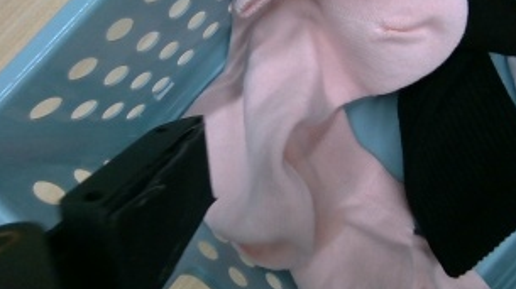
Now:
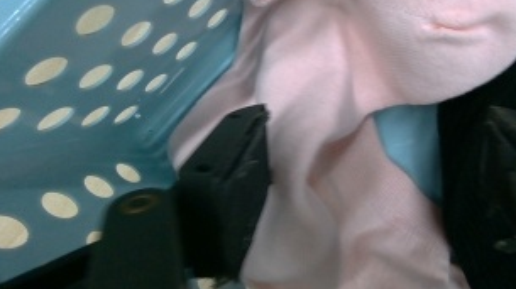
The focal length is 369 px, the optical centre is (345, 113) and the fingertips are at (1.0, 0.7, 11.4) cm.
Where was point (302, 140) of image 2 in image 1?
[280, 124]
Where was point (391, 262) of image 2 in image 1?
[362, 230]
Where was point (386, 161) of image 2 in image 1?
[357, 146]
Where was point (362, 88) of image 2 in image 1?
[333, 84]
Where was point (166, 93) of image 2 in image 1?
[169, 94]
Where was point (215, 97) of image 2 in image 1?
[209, 97]
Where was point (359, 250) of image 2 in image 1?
[335, 221]
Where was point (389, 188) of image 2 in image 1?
[360, 169]
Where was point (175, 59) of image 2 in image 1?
[176, 64]
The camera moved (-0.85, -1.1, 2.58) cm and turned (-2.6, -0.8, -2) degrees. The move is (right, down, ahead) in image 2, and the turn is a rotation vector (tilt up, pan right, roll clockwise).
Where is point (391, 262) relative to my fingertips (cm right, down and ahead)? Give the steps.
Same point in image 1: (362, 230)
Lens distortion: small
With the camera's turn undone = (362, 230) rotated by (2.6, 0.8, 2) degrees = (363, 212)
Disparity in y = 212 - 262 = -50 px
Pixels from centre = 212 - 113 = 99 px
Depth = (focal length · move down - pixels from centre · move ahead) / disparity = (369 · (-1.1) - 99 · 2.58) / (-50) = (-405.9 - 255.42) / (-50) = -661.32 / (-50) = 13.2 cm
Right of the camera = (x - centre x) · depth / focal length = (391 - 345) · 13.2 / 369 = 1.6 cm
Down from the camera = (y - centre y) · depth / focal length = (262 - 113) · 13.2 / 369 = 5.3 cm
Offset = (right, down, depth) - fingertips = (1.6, 5.3, 13.2) - (1.0, 0.7, 11.4) = (0.6, 4.6, 1.8) cm
Between the fingers? no
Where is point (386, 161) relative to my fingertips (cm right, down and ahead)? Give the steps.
Same point in image 1: (357, 146)
Lens distortion: small
With the camera's turn undone = (357, 146) rotated by (2.6, 0.8, 2) degrees = (361, 130)
Disparity in y = 130 - 161 = -31 px
Pixels from centre = 130 - 113 = 17 px
Depth = (focal length · move down - pixels from centre · move ahead) / disparity = (369 · (-1.1) - 17 · 2.58) / (-31) = (-405.9 - 43.86) / (-31) = -449.76 / (-31) = 14.5 cm
Right of the camera = (x - centre x) · depth / focal length = (386 - 345) · 14.5 / 369 = 1.6 cm
Down from the camera = (y - centre y) · depth / focal length = (161 - 113) · 14.5 / 369 = 1.9 cm
Offset = (right, down, depth) - fingertips = (1.6, 1.9, 14.5) - (1.0, 0.7, 11.4) = (0.6, 1.2, 3.1) cm
Between the fingers? no
